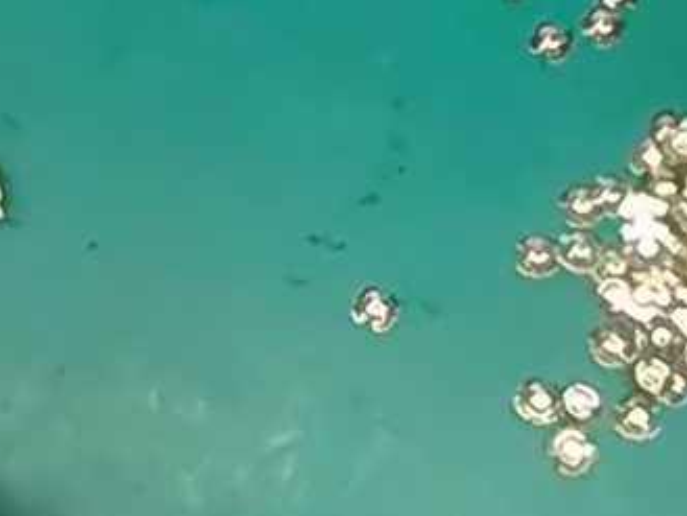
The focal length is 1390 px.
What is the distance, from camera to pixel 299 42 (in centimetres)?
34.3

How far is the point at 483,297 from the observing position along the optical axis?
331 mm

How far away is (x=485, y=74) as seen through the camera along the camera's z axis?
34.6 cm

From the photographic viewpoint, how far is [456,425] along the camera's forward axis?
324mm

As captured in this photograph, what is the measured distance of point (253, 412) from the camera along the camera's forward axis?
0.320m

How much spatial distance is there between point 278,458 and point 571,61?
12.1 centimetres

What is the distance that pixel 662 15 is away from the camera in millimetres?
352

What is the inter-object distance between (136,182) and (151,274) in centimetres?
2.3

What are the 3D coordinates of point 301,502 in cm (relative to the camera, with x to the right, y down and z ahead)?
(-1.0, 5.6, 31.7)

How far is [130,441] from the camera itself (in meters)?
0.315

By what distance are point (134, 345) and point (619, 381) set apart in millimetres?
113

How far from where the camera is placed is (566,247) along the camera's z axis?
333 millimetres

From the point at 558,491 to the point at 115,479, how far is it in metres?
0.102

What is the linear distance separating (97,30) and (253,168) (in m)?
0.052

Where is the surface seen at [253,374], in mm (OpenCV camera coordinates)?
(-21, 27, 322)

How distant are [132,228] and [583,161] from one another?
10.9cm

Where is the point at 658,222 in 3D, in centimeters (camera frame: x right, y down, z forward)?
(7.4, -0.8, 33.5)

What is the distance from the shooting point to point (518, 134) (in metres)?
0.342
